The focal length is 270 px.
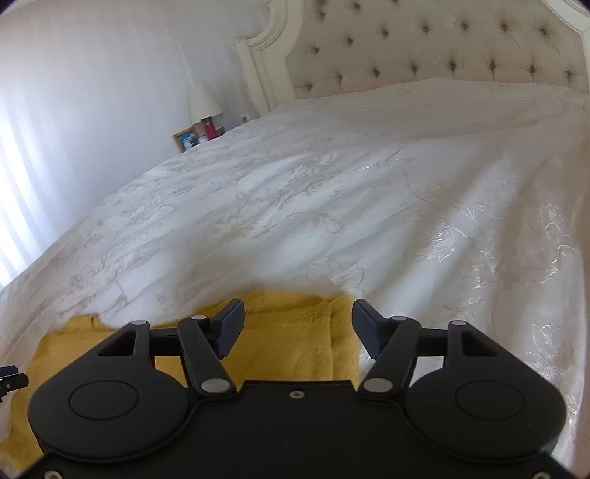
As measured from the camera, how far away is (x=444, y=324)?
0.564 feet

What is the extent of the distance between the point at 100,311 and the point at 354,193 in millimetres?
372

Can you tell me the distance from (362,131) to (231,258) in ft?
1.228

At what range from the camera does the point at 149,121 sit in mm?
1334

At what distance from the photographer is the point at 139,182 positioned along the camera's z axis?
0.712 meters

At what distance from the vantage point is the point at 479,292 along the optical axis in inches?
7.08

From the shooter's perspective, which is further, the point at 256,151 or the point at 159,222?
the point at 256,151

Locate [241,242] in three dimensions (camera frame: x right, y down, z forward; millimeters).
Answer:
(-69, 1, 329)

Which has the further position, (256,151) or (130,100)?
(130,100)

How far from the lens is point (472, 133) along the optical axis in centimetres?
36.0

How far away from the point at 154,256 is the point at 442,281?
358mm

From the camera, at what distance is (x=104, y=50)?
3.194 feet

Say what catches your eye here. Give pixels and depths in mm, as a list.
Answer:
- lamp [203, 100]: 1352 mm
- tufted cream headboard [443, 48]: 684 mm
- red bottle [209, 130]: 1231 mm

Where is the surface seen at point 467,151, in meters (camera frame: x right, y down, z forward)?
(0.240, -0.127, 0.322)

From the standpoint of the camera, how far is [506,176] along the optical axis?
10.43 inches

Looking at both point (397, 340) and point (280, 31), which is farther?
point (280, 31)

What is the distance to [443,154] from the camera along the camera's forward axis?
0.335 meters

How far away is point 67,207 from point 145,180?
2.618ft
